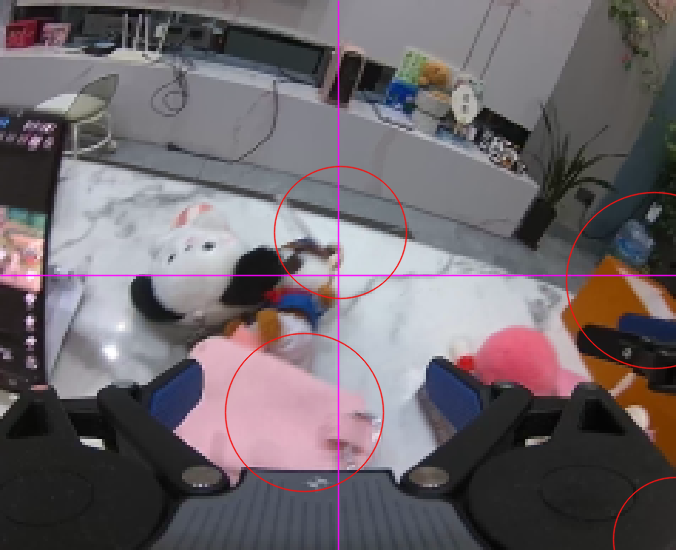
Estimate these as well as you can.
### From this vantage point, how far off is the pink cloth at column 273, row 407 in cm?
Looks like 20.6 centimeters.

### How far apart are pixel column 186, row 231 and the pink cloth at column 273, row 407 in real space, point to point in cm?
Roughly 14.0 centimeters in a straight line.

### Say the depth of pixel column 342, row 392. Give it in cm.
Somewhere near 22.8 centimeters.

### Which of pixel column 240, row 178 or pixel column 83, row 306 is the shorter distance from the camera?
I'd say pixel column 83, row 306.

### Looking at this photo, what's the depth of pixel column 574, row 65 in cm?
Depth: 145.6 centimeters.

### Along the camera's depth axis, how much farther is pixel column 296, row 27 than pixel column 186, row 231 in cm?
Around 105.2 centimeters deeper.

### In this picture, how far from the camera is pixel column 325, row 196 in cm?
Pixel column 325, row 196 sits about 142.2 centimeters away.

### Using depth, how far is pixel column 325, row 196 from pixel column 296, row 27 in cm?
Somewhere around 71.1 centimeters.

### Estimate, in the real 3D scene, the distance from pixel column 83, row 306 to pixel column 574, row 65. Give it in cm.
About 211.7 centimeters apart.

